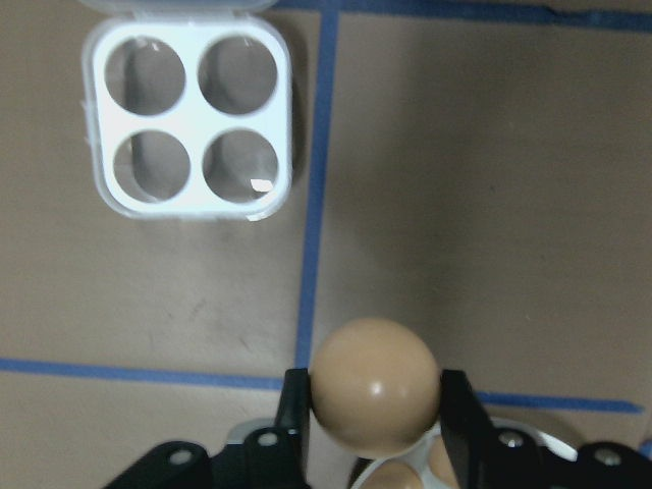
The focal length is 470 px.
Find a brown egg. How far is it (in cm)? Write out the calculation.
Position in the image: (374, 372)
Edges: (375, 319), (375, 457)
Apparent size = 457 - 319 = 138 px
Real size ≈ 4.1 cm
Distance = focal length · real size / apparent size = 470 · 4.1 / 138 = 14.0 cm
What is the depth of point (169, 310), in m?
0.299
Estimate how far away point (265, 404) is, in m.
0.314
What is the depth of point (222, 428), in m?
0.320
